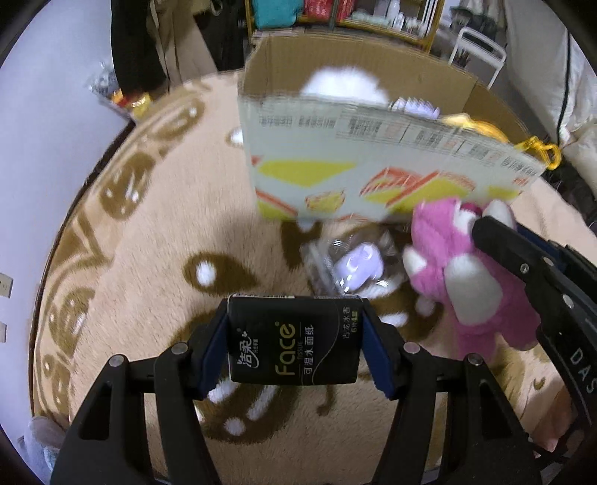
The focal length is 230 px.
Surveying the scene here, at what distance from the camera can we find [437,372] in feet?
0.204

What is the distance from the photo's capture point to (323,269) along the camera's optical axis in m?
0.180

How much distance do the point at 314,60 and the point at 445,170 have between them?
168 millimetres

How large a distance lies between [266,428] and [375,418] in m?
0.086

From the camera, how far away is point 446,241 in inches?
5.29

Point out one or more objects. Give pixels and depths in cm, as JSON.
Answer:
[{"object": "pink plush bear", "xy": [459, 276], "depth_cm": 12.1}, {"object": "tan patterned rug", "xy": [149, 261], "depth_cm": 18.1}, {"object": "black tissue pack", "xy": [295, 340], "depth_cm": 9.7}]

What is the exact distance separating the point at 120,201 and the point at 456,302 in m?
0.347

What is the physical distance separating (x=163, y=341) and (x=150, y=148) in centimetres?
23.7

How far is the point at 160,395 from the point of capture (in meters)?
0.048

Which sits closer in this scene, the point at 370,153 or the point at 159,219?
the point at 370,153

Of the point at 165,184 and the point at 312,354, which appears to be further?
the point at 165,184

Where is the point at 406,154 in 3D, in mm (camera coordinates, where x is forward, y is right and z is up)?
(132, 74, 59)

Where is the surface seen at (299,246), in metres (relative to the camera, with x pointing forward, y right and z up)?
(0.187, 0.003, -0.002)

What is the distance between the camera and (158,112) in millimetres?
305

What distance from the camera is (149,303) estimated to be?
0.165 meters

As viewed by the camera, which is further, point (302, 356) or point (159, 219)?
point (159, 219)

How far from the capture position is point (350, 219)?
0.651 feet

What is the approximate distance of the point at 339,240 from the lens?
190 millimetres
